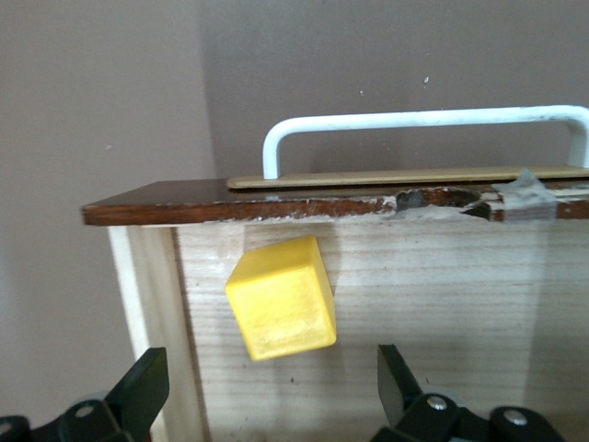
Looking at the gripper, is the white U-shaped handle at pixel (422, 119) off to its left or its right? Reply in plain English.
Right.
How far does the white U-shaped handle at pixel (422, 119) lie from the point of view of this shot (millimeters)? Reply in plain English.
172 mm from the camera.
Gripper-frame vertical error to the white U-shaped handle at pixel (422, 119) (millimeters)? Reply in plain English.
You need 108 mm up.
